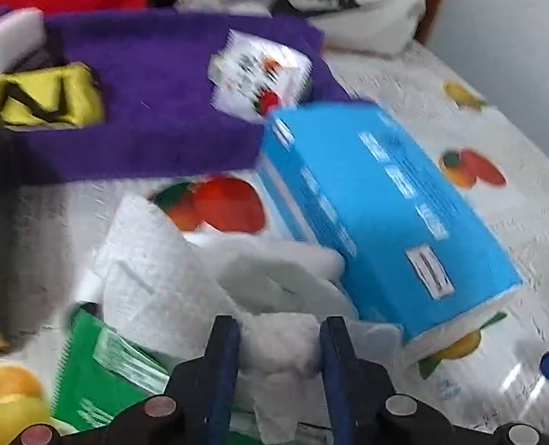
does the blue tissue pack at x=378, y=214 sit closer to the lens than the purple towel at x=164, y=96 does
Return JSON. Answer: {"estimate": true}
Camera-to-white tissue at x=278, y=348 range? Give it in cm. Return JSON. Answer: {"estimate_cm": 11.5}
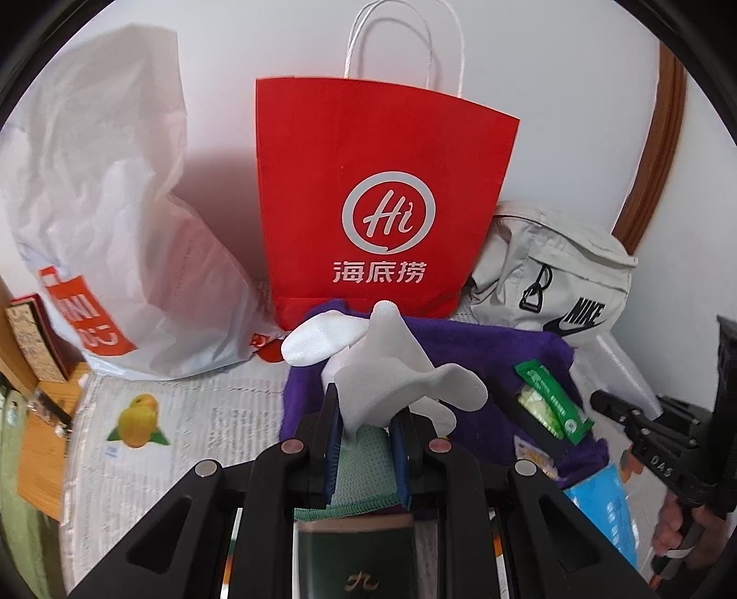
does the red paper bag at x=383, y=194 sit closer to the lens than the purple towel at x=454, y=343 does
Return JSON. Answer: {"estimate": true}
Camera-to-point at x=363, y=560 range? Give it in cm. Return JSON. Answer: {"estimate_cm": 13.2}
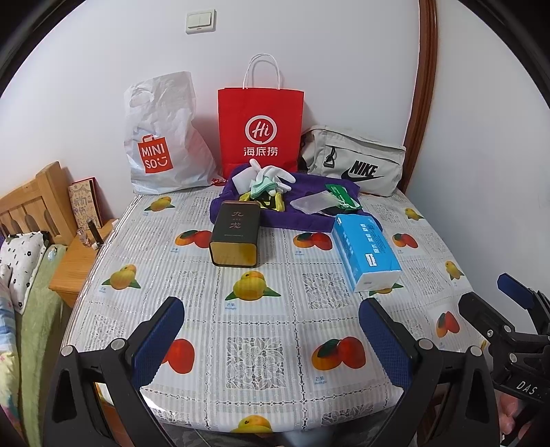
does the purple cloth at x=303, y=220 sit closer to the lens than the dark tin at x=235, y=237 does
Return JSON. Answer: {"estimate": false}
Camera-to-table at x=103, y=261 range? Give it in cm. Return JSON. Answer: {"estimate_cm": 34.4}
